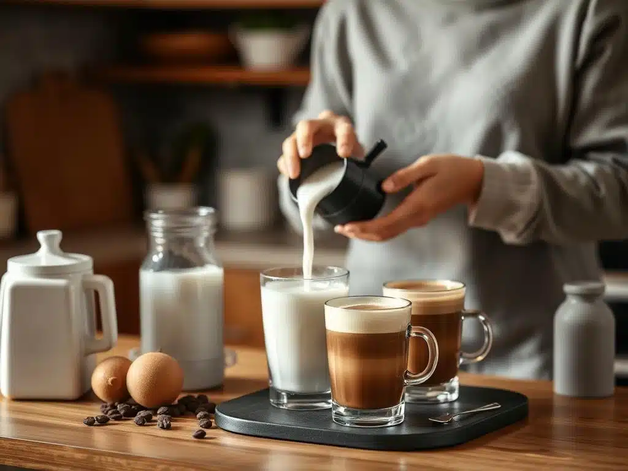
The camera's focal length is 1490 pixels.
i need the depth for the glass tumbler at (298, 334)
roughly 1.37 m
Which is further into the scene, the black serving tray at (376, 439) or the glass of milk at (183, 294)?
the glass of milk
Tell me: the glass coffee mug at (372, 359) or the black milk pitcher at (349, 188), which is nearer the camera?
the glass coffee mug
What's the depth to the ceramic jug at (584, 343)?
roughly 1.47 m
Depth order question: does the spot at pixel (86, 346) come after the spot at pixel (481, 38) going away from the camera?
no
